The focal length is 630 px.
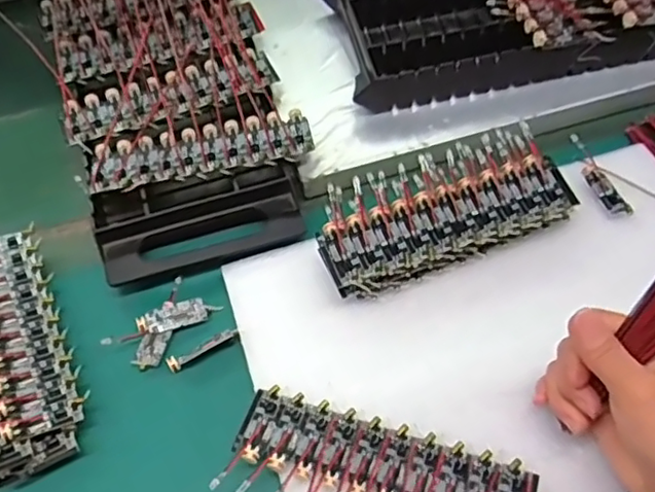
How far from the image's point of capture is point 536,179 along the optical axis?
423mm

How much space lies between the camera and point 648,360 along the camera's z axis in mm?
301

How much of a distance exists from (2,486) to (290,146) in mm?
279

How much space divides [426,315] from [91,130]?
275mm

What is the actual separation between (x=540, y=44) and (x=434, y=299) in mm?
207

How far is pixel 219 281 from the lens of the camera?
0.42 meters

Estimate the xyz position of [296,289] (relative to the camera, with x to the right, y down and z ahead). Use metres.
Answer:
(-0.020, 0.030, 0.420)

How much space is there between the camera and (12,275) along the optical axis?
42.4cm

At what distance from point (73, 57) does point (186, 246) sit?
0.20 m

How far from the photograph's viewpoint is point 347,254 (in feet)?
1.31

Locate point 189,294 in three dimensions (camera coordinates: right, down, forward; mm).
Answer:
(-92, 34, 424)

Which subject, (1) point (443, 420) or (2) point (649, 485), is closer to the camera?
(2) point (649, 485)

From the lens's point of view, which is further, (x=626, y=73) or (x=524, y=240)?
(x=626, y=73)

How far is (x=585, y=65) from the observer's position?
1.622 feet

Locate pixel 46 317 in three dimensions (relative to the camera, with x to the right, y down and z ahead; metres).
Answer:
(-0.181, 0.047, 0.407)

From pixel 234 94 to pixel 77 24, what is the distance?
16.5cm

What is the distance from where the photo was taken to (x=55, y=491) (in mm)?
353

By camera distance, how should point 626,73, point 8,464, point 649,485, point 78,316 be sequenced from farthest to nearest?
point 626,73 → point 78,316 → point 8,464 → point 649,485

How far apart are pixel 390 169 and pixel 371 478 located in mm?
201

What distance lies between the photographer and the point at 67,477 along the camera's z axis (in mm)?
356

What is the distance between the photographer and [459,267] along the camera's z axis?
1.355 ft

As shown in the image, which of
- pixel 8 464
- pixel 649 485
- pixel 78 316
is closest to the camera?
pixel 649 485
